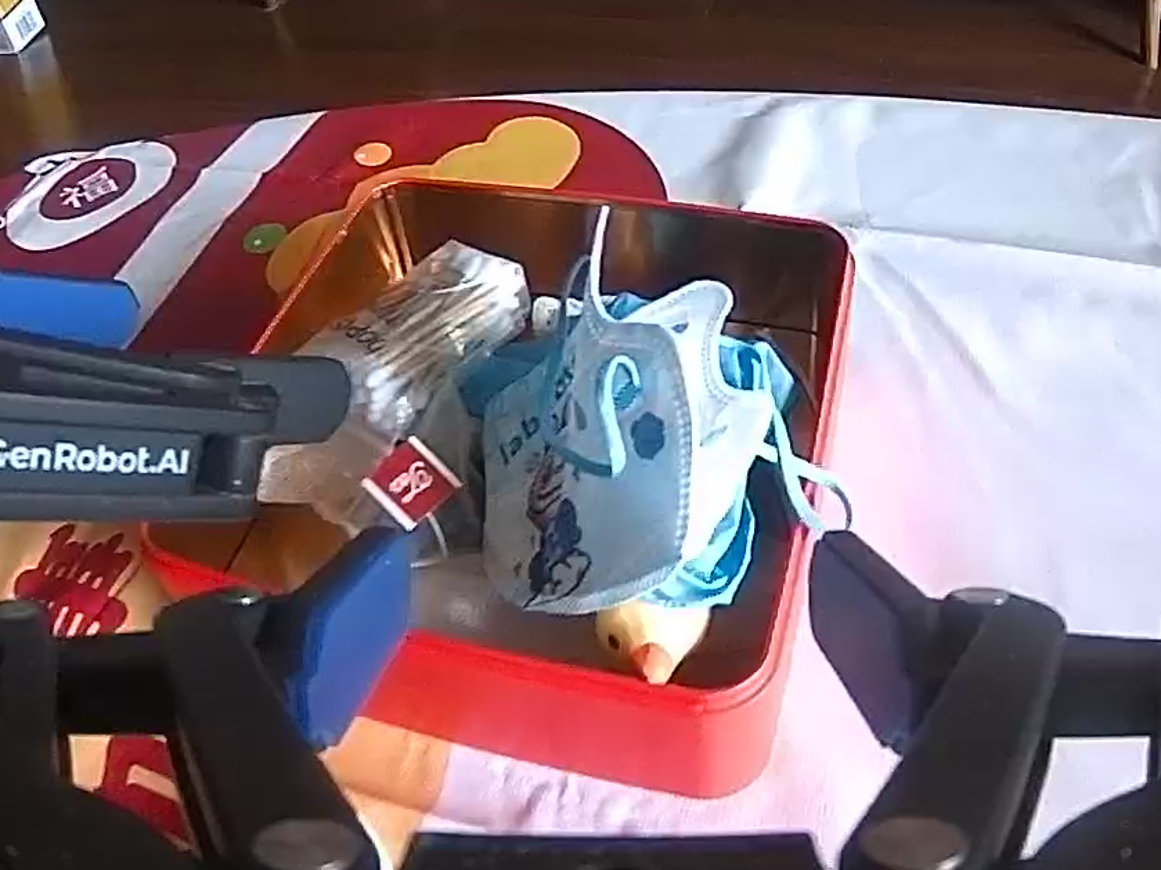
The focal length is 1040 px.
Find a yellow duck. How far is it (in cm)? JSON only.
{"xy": [648, 636], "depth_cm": 23.1}
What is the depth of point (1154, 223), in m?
0.426
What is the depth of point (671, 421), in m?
0.230
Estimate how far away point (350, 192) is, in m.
0.489
